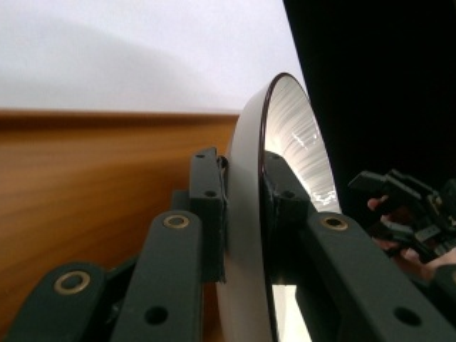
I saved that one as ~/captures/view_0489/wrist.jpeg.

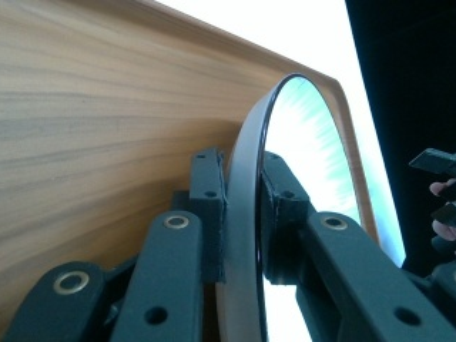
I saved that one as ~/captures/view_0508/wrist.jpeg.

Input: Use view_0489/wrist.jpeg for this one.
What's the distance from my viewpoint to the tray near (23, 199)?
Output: 10.9 cm.
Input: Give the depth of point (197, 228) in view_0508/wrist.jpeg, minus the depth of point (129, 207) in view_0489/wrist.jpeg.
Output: -8.1 cm.
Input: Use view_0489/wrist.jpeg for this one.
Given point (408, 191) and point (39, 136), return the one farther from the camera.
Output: Point (408, 191).
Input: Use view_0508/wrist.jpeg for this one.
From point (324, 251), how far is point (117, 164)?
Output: 7.0 cm.
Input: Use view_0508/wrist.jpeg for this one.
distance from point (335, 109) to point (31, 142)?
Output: 31.0 cm.
